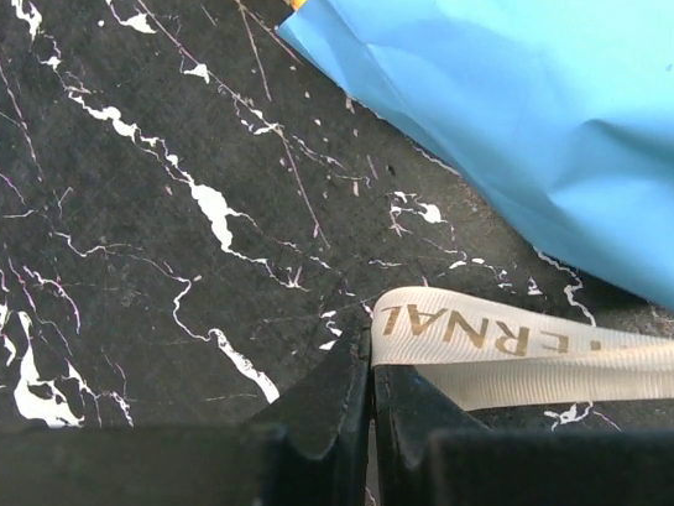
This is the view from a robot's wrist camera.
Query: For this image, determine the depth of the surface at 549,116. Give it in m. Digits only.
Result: 0.098
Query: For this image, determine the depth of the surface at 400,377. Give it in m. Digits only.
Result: 0.099
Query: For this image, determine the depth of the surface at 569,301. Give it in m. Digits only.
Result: 0.167
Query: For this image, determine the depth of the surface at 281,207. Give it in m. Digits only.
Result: 0.201
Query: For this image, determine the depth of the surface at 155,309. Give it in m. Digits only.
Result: 0.224
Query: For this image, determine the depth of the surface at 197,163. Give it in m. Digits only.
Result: 0.213
